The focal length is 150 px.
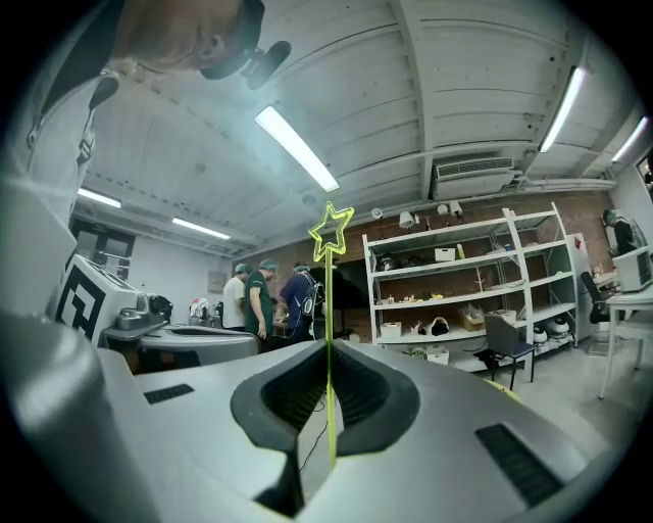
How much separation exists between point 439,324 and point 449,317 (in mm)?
541

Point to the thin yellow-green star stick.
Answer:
(330, 307)

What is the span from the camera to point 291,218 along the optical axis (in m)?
3.410

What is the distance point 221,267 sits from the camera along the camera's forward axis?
4.808m

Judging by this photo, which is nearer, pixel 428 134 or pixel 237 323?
pixel 428 134

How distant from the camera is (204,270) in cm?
427.3

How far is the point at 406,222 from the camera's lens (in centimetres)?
202.3

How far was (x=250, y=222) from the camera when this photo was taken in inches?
132.50

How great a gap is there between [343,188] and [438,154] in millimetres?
1619

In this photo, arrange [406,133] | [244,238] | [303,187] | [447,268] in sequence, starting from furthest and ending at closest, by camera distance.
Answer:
[244,238]
[303,187]
[447,268]
[406,133]

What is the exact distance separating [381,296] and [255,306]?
6.602 feet

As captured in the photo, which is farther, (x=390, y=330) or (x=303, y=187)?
(x=303, y=187)

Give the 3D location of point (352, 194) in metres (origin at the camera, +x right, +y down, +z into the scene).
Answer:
(0.447, -1.281, 2.739)

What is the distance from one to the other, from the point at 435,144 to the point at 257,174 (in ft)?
8.550

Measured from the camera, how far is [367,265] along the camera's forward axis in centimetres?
212.7

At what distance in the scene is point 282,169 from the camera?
2.021 meters

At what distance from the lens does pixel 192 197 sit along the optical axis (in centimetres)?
220.2

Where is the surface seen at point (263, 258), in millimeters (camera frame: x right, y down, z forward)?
(-1894, -115, 4308)
